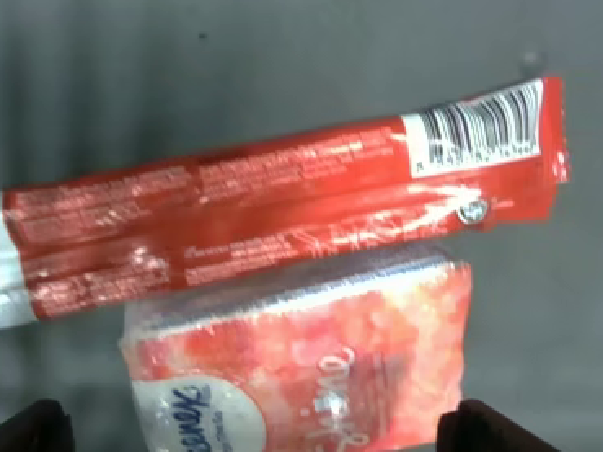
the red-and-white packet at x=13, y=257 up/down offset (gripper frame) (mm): 23 up
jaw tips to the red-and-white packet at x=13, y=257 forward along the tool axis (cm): 2.3
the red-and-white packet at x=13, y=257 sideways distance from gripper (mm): 49 left
